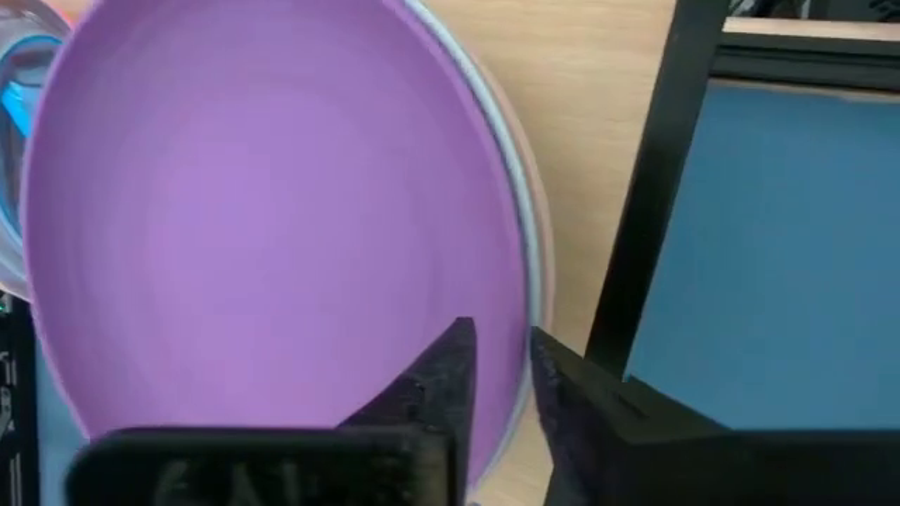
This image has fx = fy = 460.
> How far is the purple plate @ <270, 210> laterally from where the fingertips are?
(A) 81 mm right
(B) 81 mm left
(B)
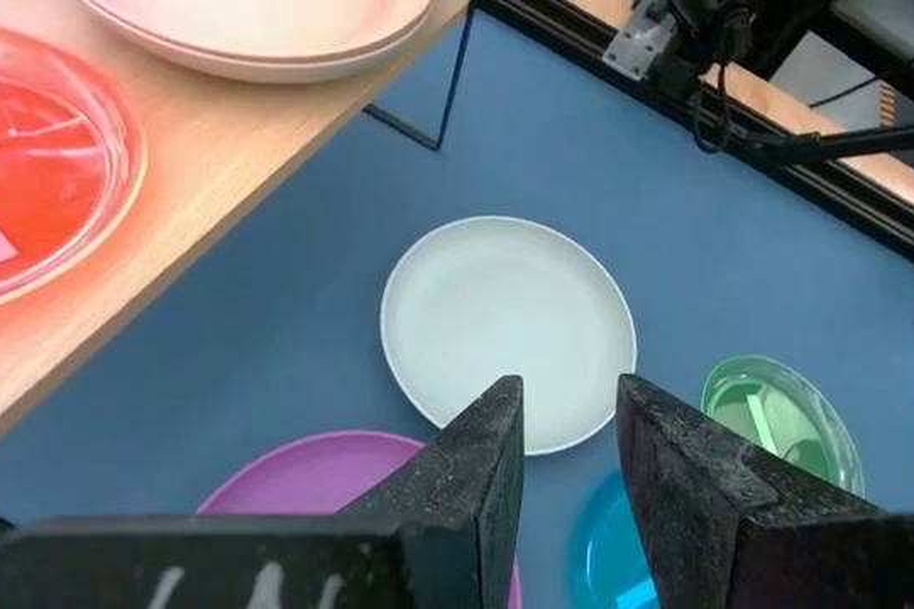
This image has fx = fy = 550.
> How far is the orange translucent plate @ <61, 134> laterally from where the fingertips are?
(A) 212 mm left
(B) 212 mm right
(A)
